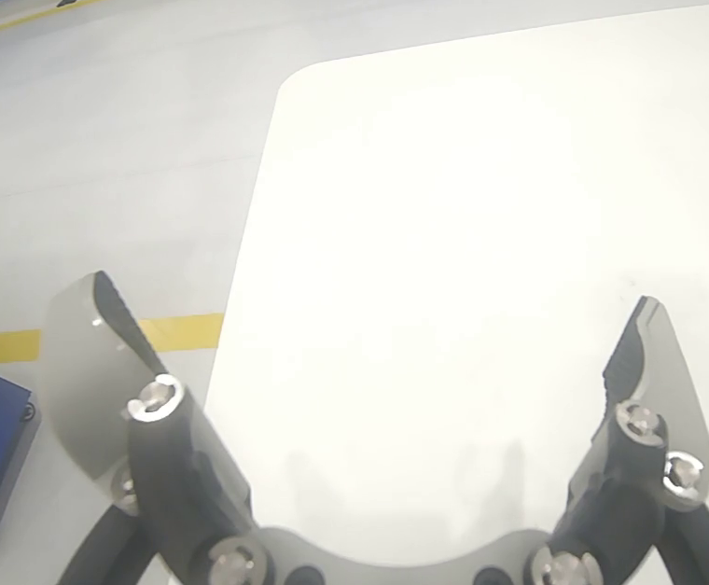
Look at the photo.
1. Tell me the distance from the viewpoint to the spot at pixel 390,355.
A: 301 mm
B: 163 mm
A
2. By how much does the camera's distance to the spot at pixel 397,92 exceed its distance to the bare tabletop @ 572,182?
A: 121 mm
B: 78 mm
A
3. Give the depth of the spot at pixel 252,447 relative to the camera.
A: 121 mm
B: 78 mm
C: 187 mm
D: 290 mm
D
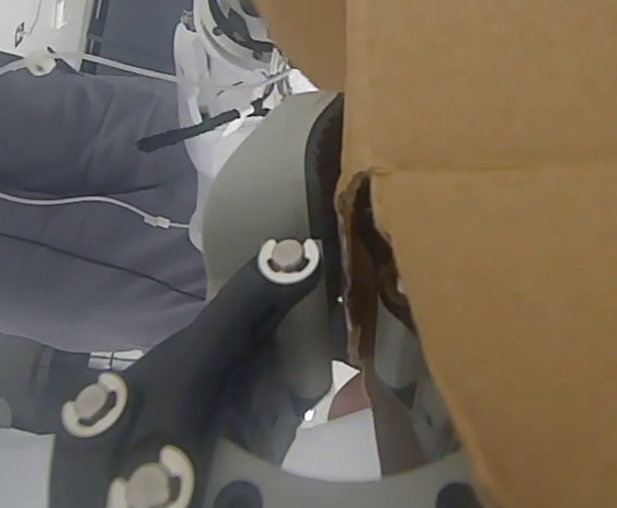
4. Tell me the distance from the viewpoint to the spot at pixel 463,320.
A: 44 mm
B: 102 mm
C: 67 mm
C
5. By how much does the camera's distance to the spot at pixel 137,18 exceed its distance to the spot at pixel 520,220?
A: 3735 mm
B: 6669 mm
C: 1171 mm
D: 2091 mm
A
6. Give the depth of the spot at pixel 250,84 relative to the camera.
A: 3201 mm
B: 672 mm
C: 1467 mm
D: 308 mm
D
